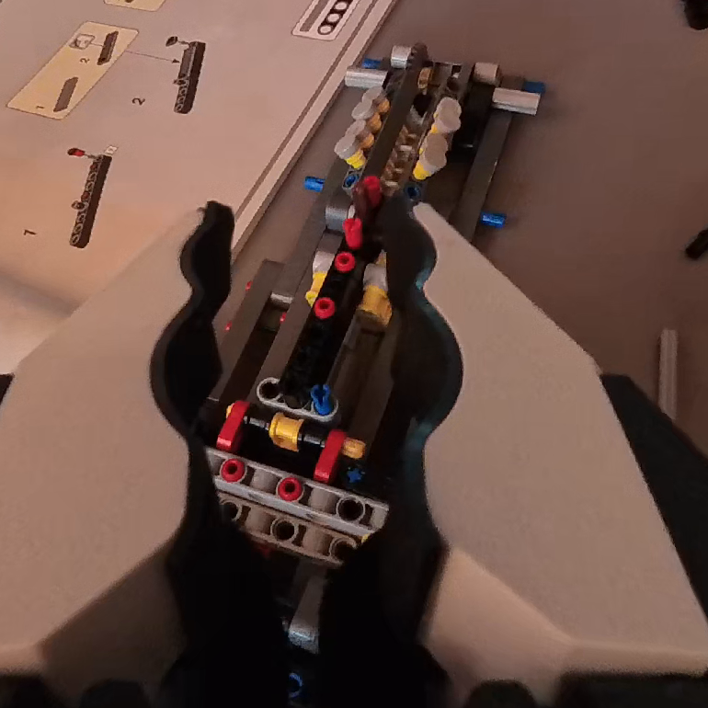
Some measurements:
* **pixel 251,487 distance to camera:** 0.19 metres.
* **pixel 359,92 range from camera:** 0.29 metres.
* **lens-to-pixel 32,598 distance:** 0.07 metres.
* **pixel 221,332 depth value:** 0.24 metres.
* **pixel 154,2 to pixel 498,117 depth separation:** 0.07 metres.
* **straight-line distance pixel 498,117 to pixel 32,598:** 0.24 metres.
